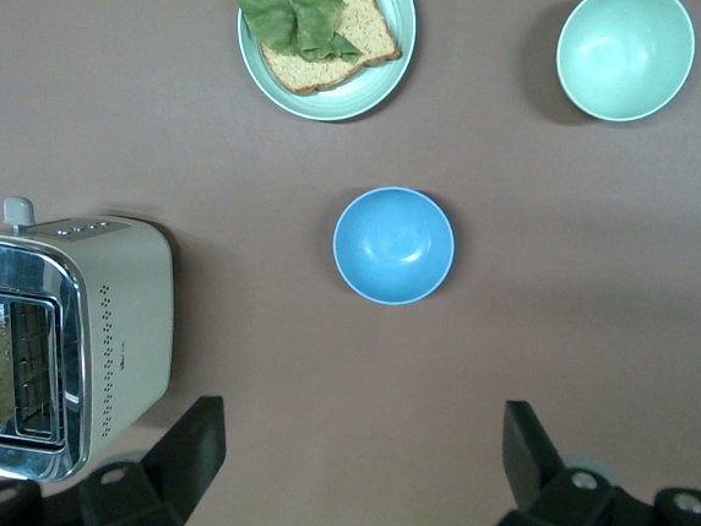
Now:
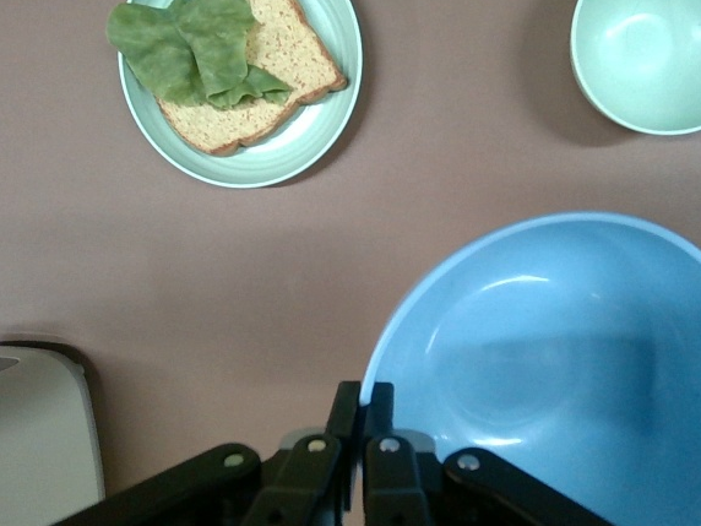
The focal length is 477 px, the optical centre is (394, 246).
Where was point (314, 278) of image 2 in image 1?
[354, 194]
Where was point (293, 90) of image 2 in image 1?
[362, 54]
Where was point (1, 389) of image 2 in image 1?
[126, 239]
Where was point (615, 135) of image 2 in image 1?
[580, 118]
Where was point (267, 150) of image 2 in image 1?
[335, 95]
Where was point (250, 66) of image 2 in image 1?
[335, 33]
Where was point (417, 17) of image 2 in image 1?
[455, 15]
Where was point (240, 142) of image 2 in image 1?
[317, 87]
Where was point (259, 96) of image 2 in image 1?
[338, 55]
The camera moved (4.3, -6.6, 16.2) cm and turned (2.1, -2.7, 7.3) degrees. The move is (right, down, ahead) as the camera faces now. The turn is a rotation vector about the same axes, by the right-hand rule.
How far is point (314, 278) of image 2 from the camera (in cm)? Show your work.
Same point in image 1: (354, 194)
Lens distortion: small
Without the rotation = (354, 194) rotated by (-2.1, 2.7, -7.3) degrees = (371, 216)
Parallax in y = 216 - 278 = -62 px
Pixels from centre = 216 - 246 = -30 px
Depth = (focal length · move down - pixels from centre · move ahead) / parallax = (477 · (-6.6) - (-30) · 16.2) / (-62) = (-3148.2 - (-486)) / (-62) = -2662.2 / (-62) = 42.9 cm
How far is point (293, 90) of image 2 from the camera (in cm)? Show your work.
Same point in image 1: (362, 54)
Lens distortion: small
Without the rotation = (362, 54) rotated by (-2.1, 2.7, -7.3) degrees = (362, 79)
Parallax in x = 362 - 293 = 69 px
Pixels from centre = 362 - 394 = -32 px
Depth = (focal length · move right - pixels from centre · move ahead) / parallax = (477 · 4.3 - (-32) · 16.2) / 69 = (2051.1 - (-518.4)) / 69 = 2569.5 / 69 = 37.2 cm
